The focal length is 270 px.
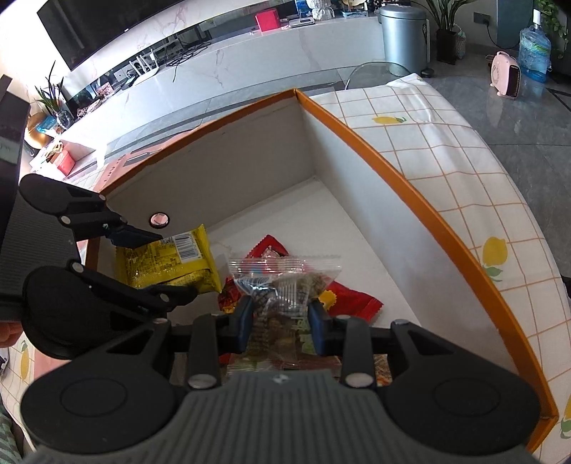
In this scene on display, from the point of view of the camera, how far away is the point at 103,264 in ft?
0.616

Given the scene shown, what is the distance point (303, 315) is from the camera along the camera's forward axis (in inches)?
5.15

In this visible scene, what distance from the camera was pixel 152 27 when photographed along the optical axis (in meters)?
1.194

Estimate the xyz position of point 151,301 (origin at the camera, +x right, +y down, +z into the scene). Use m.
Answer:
(-0.088, 0.041, 0.161)

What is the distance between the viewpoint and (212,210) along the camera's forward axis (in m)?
0.288

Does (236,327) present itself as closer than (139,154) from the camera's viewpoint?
Yes

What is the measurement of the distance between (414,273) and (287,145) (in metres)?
0.173

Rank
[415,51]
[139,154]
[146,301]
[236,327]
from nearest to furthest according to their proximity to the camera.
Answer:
[236,327] < [146,301] < [139,154] < [415,51]

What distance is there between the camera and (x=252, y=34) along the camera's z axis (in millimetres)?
1254

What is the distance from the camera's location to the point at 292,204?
29.1 cm

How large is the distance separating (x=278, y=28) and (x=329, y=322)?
5.589ft

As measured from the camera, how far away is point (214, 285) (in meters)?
0.205

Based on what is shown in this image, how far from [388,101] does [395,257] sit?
12.12 inches

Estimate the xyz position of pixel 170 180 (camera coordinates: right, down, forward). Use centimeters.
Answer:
(-10.7, -5.8, 23.8)

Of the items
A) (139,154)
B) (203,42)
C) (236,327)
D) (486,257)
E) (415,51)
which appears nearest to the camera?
(236,327)

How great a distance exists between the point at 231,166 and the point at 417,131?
25.4cm

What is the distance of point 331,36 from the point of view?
116.6 cm

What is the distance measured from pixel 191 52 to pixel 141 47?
1.301 ft

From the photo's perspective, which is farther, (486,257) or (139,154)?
(139,154)

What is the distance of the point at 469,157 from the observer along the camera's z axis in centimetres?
27.0

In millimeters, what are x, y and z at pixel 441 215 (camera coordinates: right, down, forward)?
(164, -26, 240)

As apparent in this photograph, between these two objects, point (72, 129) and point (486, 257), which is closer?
point (486, 257)

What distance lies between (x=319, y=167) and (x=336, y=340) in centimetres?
21.2
